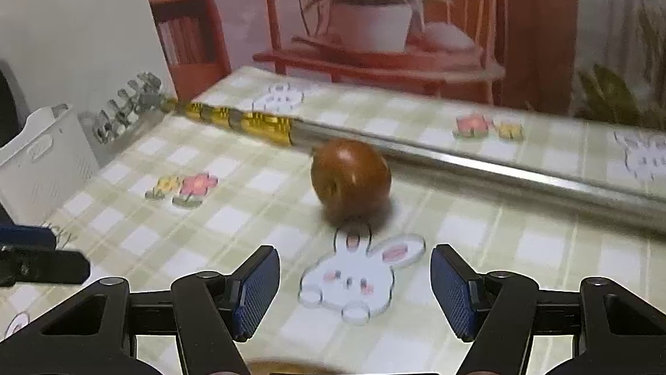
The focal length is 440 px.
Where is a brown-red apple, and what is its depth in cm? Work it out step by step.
Location: (351, 177)
Edge pixels: (332, 139), (369, 215)
Size in pixels = √((369 − 332)² + (215 − 139)²) = 85 px
True size ≈ 8.0 cm
Depth = focal length × true size ÷ size in pixels = 440 × 8.0 ÷ 85 = 41.4 cm
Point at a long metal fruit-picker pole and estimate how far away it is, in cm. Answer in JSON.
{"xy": [551, 177], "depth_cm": 39.1}
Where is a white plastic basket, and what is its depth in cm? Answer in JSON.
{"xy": [44, 163], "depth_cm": 114.5}
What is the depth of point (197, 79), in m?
1.070
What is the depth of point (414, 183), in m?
0.458
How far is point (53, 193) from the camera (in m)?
1.173
